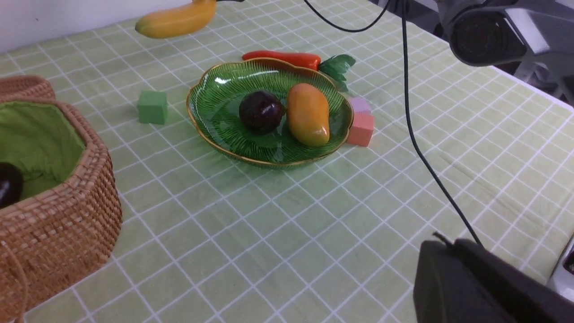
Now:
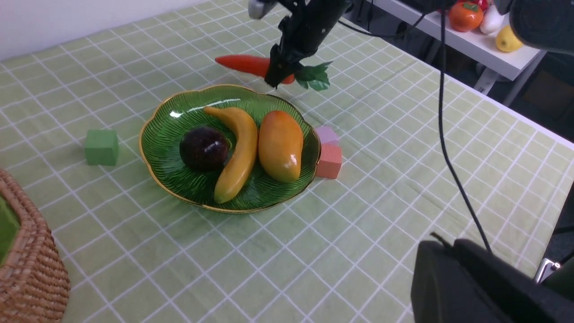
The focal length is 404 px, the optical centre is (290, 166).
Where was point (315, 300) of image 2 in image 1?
[344, 248]
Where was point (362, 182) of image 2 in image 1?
[393, 151]
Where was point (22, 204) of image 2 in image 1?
[88, 133]
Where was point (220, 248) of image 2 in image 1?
[257, 198]
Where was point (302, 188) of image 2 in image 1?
[333, 150]
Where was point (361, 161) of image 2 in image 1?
[393, 133]
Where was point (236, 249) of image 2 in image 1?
[271, 200]
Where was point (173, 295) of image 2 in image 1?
[213, 234]
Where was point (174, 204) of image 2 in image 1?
[216, 159]
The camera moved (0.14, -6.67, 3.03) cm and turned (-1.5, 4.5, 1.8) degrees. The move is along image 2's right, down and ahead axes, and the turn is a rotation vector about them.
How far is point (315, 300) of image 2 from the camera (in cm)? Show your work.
Match in image 1: (344, 248)
Lens distortion: small
With the camera's turn undone = (344, 248) rotated by (1.5, -4.5, -1.8) degrees = (314, 235)
Parallax in y = 235 − 300 = -65 px
Pixels from centre = 235 − 166 = 69 px
Depth = (focal length × move down − pixels from centre × move ahead) / parallax = (404 × (-6.67) − 69 × 3.03) / (-65) = (-2694.68 − 209.07) / (-65) = -2903.75 / (-65) = 44.7 cm
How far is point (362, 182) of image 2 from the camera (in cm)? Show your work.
Match in image 1: (393, 151)
Lens distortion: small
With the camera's turn undone = (393, 151) rotated by (1.5, -4.5, -1.8) degrees = (359, 138)
Parallax in y = 138 − 182 = -44 px
Pixels from centre = 138 − 166 = -28 px
Depth = (focal length × move down − pixels from centre × move ahead) / parallax = (404 × (-6.67) − (-28) × 3.03) / (-44) = (-2694.68 − (-84.84)) / (-44) = -2609.84 / (-44) = 59.3 cm
